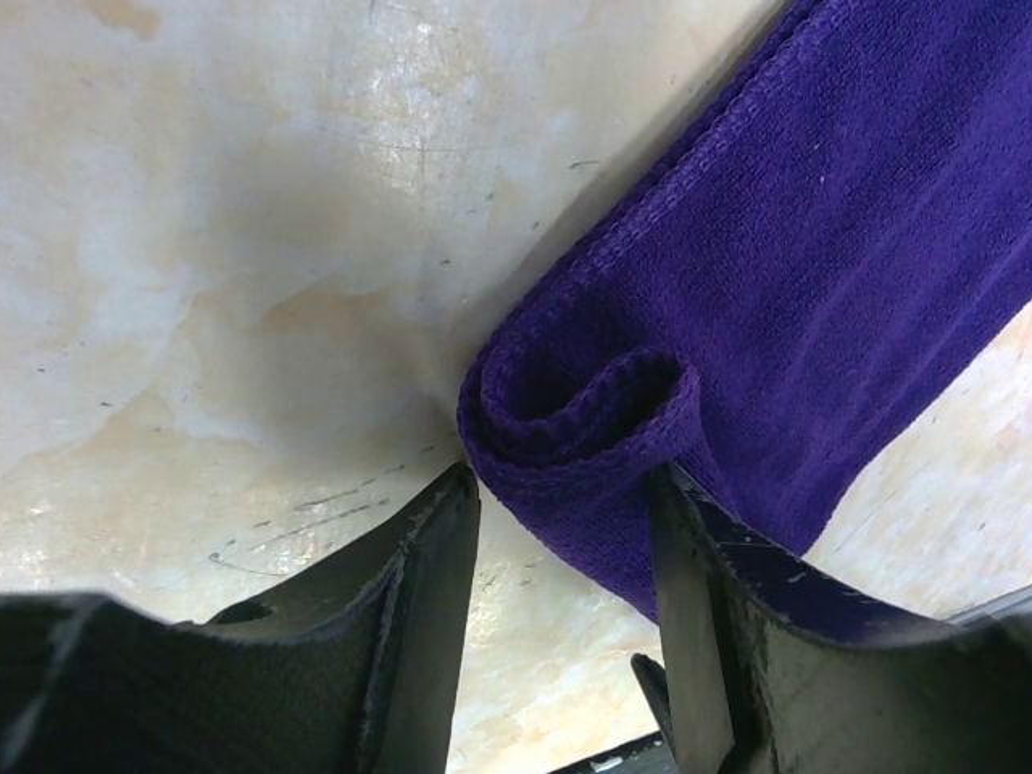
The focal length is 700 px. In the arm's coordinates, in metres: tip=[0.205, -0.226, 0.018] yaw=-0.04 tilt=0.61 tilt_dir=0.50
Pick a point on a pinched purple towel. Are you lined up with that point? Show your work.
Pinched purple towel: pixel (929, 137)
Where the gripper would land, going straight down: (558, 477)
Gap right in the image ≈ 0.101 m
Gap up in the image ≈ 0.058 m
Image right, in the arm's axes = (cos(yaw), sin(yaw)) = (cos(-0.04), sin(-0.04)) = (0.999, -0.040)
Image up, in the arm's axes = (-sin(yaw), cos(yaw)) = (0.040, 0.999)
Move = gap right × image right + gap up × image up = 0.101 × (0.999, -0.040) + 0.058 × (0.040, 0.999) = (0.103, 0.054) m
Goal = tip + move = (0.205, -0.226) + (0.103, 0.054) = (0.308, -0.172) m
Distance to move = √(0.103² + 0.054²) = 0.116 m
Lined up (within 0.02 m)? 0.116 ≥ 0.02, so no
